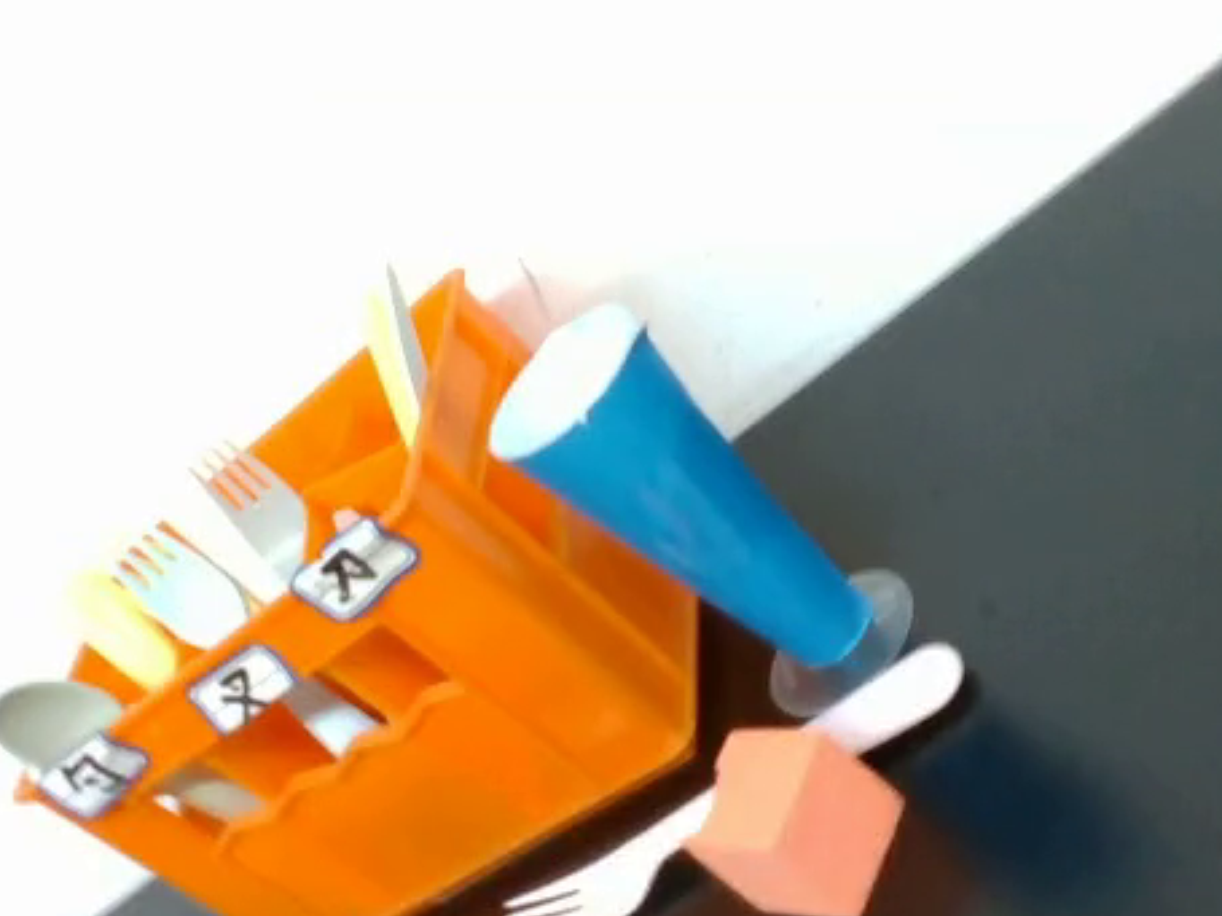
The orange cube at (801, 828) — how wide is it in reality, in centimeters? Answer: around 3.5 cm
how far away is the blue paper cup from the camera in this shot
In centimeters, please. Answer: around 31.8 cm
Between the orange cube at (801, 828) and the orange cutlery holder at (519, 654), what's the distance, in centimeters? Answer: around 7.9 cm
